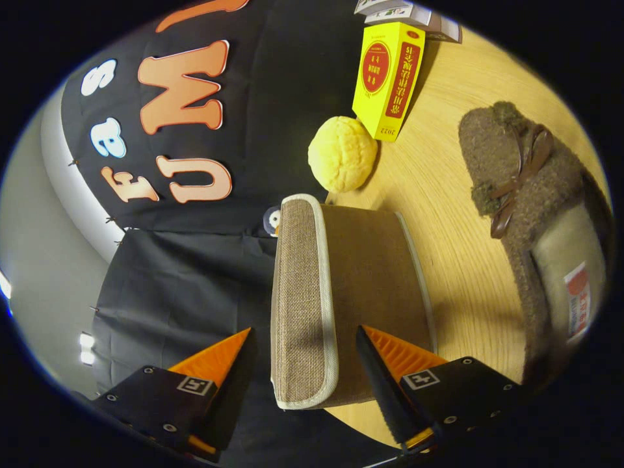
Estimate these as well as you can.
Question: From the camera, how far is the point at (220, 324) (cm)?
Answer: As far as I can tell, the point at (220, 324) is 82.7 cm from the camera.

Question: Which has more distance from the camera: the point at (354, 385) or the point at (268, 149)?
Answer: Of the pair the point at (268, 149) and the point at (354, 385), the one farther out is the point at (268, 149).

Question: What's the camera's distance to the point at (145, 259) (cm)?
Answer: The depth of the point at (145, 259) is 95.1 cm.

Question: Measure how far the point at (145, 259) and the point at (437, 272) are from each other. Measure in cm.
Answer: As the crow flies, the point at (145, 259) to the point at (437, 272) is 133.2 cm.

Question: Which is the more faraway one, the point at (437, 272) or the point at (272, 234)?
Answer: Between the point at (437, 272) and the point at (272, 234), the object deeper in the scene is the point at (272, 234).

Question: What distance separates the point at (217, 169) from the camera (cm)?
Answer: Seen from the camera, the point at (217, 169) lies at a depth of 71.4 cm.

